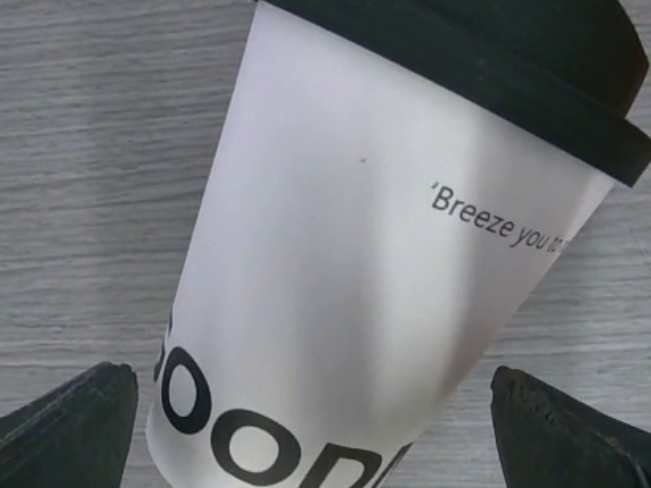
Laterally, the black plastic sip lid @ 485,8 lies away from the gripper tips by 28 millimeters to the right.
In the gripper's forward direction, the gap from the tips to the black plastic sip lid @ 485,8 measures 16 millimeters.
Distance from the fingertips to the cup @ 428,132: 70 millimeters.
